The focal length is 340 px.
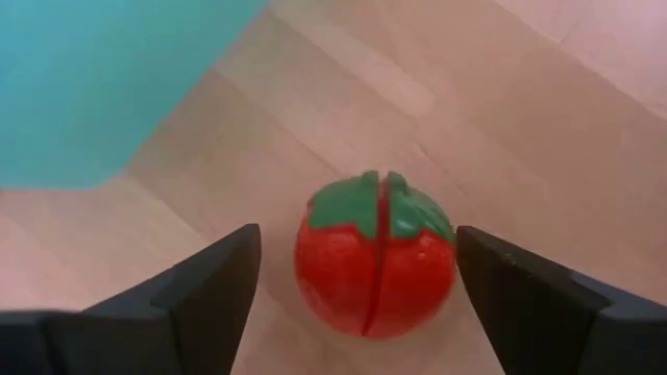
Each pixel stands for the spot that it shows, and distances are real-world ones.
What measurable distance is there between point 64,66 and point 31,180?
0.143 ft

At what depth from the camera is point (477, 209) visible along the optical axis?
0.122 meters

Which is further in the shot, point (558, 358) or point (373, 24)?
point (373, 24)

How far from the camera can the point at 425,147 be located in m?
0.126

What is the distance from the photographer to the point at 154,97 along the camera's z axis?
124 millimetres

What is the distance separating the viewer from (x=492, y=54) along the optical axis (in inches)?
5.19

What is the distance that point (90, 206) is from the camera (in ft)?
0.399

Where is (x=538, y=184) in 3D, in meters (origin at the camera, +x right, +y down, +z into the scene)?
(0.076, 0.000, 0.124)

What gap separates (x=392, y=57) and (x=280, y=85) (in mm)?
45

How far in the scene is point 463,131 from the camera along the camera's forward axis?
12.7 centimetres

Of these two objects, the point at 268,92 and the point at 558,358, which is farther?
the point at 268,92

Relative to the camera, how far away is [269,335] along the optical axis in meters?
0.115

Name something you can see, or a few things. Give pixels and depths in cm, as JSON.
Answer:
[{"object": "red tomato", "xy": [375, 259], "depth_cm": 7.9}]

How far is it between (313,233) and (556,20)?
132 mm

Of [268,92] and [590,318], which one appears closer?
[590,318]

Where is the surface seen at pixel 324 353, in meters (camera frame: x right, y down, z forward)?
(-0.002, 0.057, 0.114)

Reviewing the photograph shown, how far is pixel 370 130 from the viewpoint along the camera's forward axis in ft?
0.415

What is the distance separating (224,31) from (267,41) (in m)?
0.017
